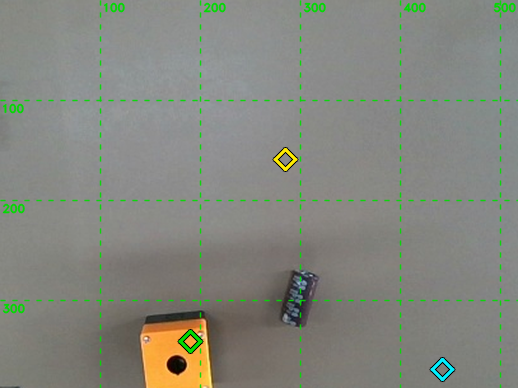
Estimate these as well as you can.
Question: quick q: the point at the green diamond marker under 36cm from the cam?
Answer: no

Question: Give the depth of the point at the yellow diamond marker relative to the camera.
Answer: 58.2cm

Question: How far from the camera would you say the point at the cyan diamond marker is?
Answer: 63.2cm

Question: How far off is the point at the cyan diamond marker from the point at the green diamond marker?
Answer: 33.0cm

